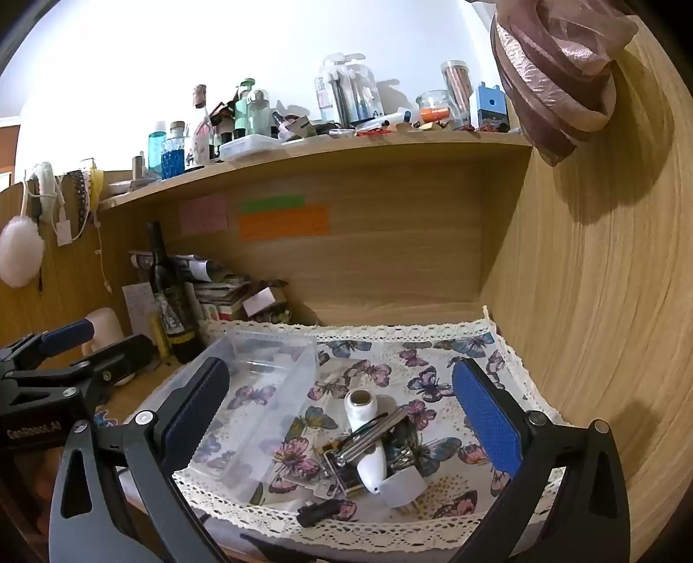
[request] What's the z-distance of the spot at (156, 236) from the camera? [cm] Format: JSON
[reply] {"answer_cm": 41.2}
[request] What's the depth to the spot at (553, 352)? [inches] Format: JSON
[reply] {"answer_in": 9.3}
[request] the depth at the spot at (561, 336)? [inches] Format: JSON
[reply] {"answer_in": 8.8}
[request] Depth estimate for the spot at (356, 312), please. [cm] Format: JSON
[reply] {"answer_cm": 58.6}
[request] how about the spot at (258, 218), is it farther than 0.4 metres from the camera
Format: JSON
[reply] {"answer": true}
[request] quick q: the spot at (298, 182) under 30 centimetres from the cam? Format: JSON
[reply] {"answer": false}
